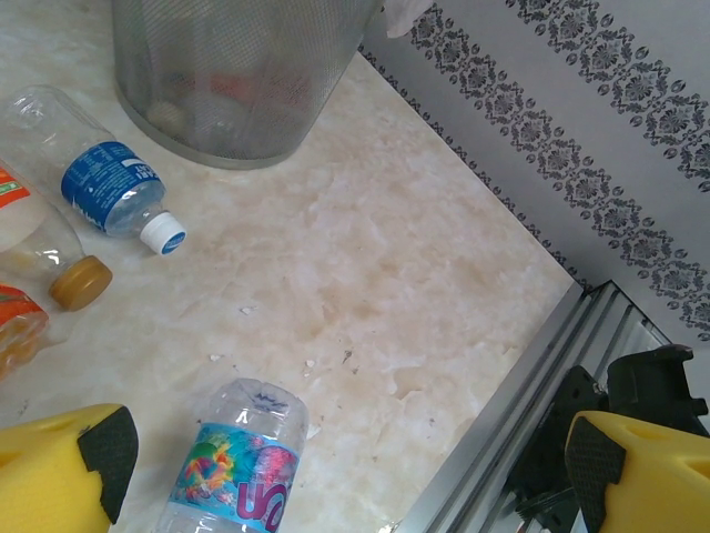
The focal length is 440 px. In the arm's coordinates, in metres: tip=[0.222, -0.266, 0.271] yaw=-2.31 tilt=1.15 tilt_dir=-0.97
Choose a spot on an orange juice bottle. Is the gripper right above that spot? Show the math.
Orange juice bottle: at (23, 319)
Spot straight below the gripper: (193, 524)
Error right in the picture: about -0.119 m
Error up in the picture: about 0.102 m
Picture right, in the arm's axes = (cos(yaw), sin(yaw)) = (cos(-2.31), sin(-2.31)) = (-0.674, -0.739)
Picture up, in the arm's axes = (-sin(yaw), cos(yaw)) = (0.739, -0.674)
Move = error right * picture right + error up * picture up = -0.119 * (-0.674, -0.739) + 0.102 * (0.739, -0.674) = (0.156, 0.019) m
Target = tip + move = (0.222, -0.266) + (0.156, 0.019) = (0.378, -0.247) m
Distance to move = sqrt(0.156^2 + 0.019^2) = 0.157 m
Lined up (within 0.02 m)? 0.157 >= 0.02, so no
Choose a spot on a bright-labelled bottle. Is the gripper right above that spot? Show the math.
Bright-labelled bottle: at (235, 480)
Spot straight below the gripper: (193, 524)
Error right in the picture: about 0.018 m
Error up in the picture: about 0.023 m
Picture right, in the arm's axes = (cos(yaw), sin(yaw)) = (cos(-2.31), sin(-2.31)) = (-0.674, -0.739)
Picture up, in the arm's axes = (-sin(yaw), cos(yaw)) = (0.739, -0.674)
Move = error right * picture right + error up * picture up = 0.018 * (-0.674, -0.739) + 0.023 * (0.739, -0.674) = (0.005, -0.029) m
Target = tip + move = (0.222, -0.266) + (0.005, -0.029) = (0.227, -0.295) m
Distance to move = sqrt(0.005^2 + (-0.029)^2) = 0.029 m
Lined up (within 0.02 m)? 0.029 >= 0.02, so no
